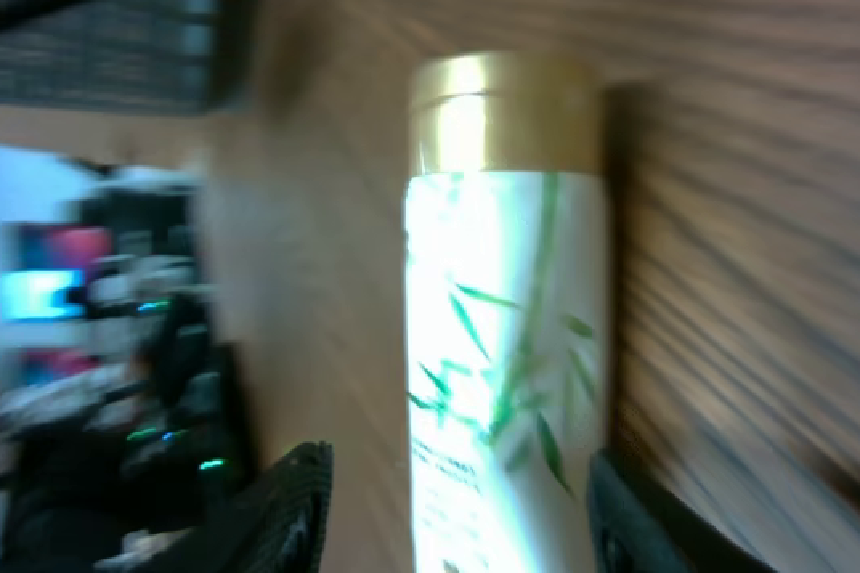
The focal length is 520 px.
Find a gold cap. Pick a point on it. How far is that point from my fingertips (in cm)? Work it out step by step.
Where the fingertips would meet: at (457, 472), depth ≈ 9.5 cm
Gold cap: at (504, 105), depth ≈ 11.1 cm
Ahead = object depth - fingertip depth = 11.1 - 9.5 = 1.6 cm
Right of the fingertips ≈ 1.0 cm
Down from the fingertips ≈ -7.3 cm
Total distance = √(ahead² + right² + down²) = √(1.6² + 1.0² + (-7.3)²) = 7.5 cm
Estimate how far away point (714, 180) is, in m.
0.111
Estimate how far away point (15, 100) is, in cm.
44.1
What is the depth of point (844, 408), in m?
0.090
